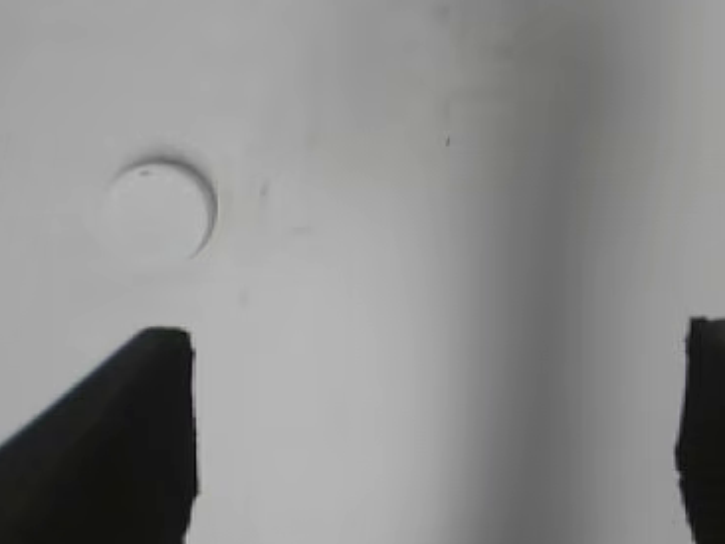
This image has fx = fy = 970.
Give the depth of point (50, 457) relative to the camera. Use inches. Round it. Maybe 4 inches.
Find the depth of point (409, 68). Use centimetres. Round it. Close to 36 centimetres.
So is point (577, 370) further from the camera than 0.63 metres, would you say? No.
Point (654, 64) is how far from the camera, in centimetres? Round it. About 35 centimetres.
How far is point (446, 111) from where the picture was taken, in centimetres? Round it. Estimated at 36 centimetres.
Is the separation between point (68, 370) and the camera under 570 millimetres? Yes.
